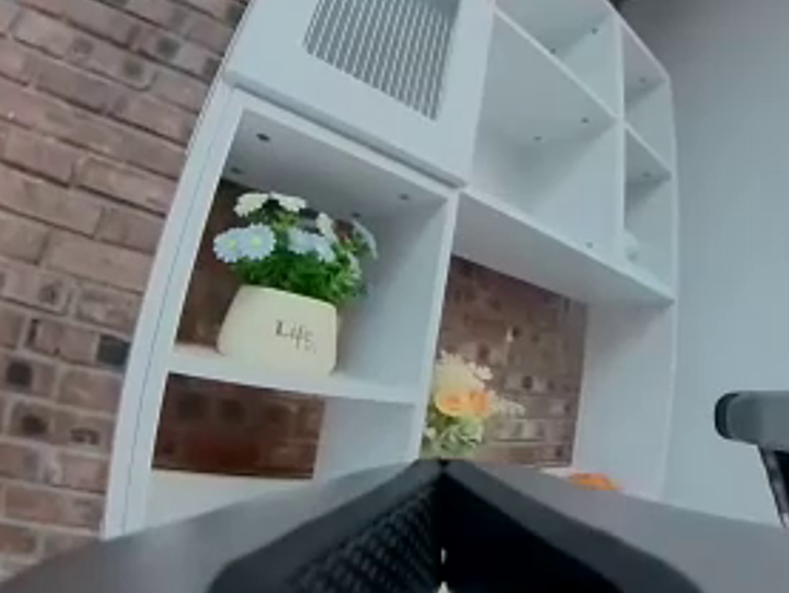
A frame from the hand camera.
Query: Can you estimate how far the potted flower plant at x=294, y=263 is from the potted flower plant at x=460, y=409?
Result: around 27.7 centimeters
